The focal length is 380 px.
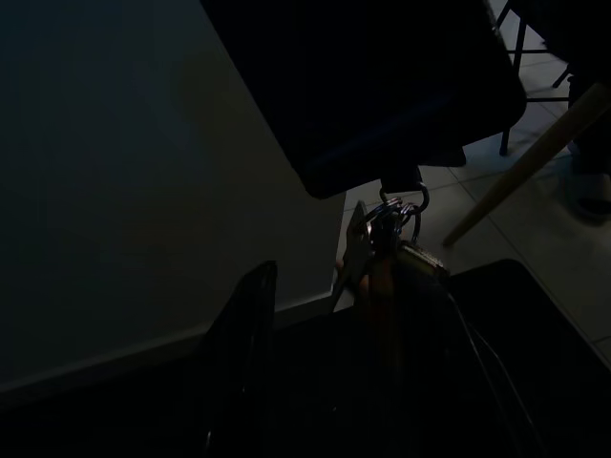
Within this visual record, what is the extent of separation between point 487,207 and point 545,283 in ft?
0.931

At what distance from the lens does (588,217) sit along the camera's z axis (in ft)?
3.705

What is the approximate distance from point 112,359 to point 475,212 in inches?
35.26

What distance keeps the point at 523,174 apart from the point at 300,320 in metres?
0.597

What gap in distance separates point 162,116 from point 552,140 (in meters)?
0.766

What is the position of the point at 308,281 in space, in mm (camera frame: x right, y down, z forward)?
(0, 100, 797)

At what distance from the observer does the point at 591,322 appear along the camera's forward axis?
0.962 m

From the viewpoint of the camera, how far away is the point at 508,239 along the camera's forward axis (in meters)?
1.089

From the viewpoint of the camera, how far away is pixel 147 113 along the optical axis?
380 mm

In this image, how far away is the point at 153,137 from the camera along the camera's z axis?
0.403 meters

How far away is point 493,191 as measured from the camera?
917 mm

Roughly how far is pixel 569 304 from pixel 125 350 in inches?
41.82

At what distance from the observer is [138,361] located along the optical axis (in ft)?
2.721

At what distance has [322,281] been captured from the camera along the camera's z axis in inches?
32.12

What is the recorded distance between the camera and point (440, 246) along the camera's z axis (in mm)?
1050

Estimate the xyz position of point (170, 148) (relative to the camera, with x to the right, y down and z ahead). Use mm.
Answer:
(-151, -92, 420)

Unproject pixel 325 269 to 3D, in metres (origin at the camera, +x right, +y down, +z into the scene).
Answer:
(0.033, 0.075, 0.787)
